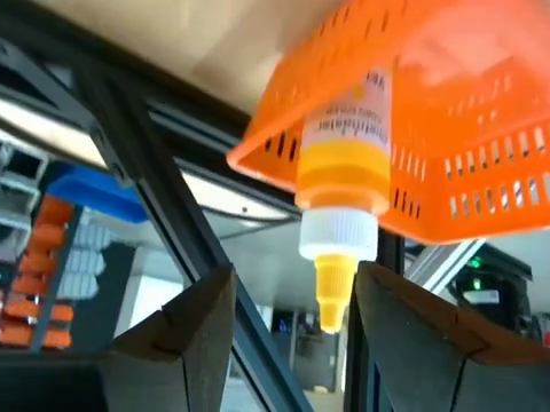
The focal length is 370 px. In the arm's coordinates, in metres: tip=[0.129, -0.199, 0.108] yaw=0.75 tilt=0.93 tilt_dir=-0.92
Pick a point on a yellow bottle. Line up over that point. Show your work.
Yellow bottle: pixel (343, 172)
Where the gripper would land: (313, 97)
Gap right in the image ≈ 0.015 m
Gap up in the image ≈ -0.016 m
Image right, in the arm's axes = (cos(yaw), sin(yaw)) = (cos(0.75), sin(0.75)) = (0.732, 0.682)
Image up, in the arm's axes = (-sin(yaw), cos(yaw)) = (-0.682, 0.732)
Move = gap right × image right + gap up × image up = 0.015 × (0.732, 0.682) + (-0.016) × (-0.682, 0.732) = (0.022, -0.001) m
Goal = tip + move = (0.129, -0.199) + (0.022, -0.001) = (0.151, -0.200) m
Distance to move = √(0.022² + (-0.001)²) = 0.022 m
Lined up before moving (within 0.02 m)? 0.022 ≥ 0.02, so no
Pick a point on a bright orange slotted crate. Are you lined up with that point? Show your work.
Bright orange slotted crate: pixel (486, 137)
Where the gripper would land: (313, 97)
Gap right in the image ≈ 0.108 m
Gap up in the image ≈ -0.082 m
Image right, in the arm's axes = (cos(yaw), sin(yaw)) = (cos(0.75), sin(0.75)) = (0.732, 0.682)
Image up, in the arm's axes = (-sin(yaw), cos(yaw)) = (-0.682, 0.732)
Move = gap right × image right + gap up × image up = 0.108 × (0.732, 0.682) + (-0.082) × (-0.682, 0.732) = (0.135, 0.014) m
Goal = tip + move = (0.129, -0.199) + (0.135, 0.014) = (0.264, -0.185) m
Distance to move = √(0.135² + 0.014²) = 0.136 m
Lined up (within 0.02 m)? 0.136 ≥ 0.02, so no
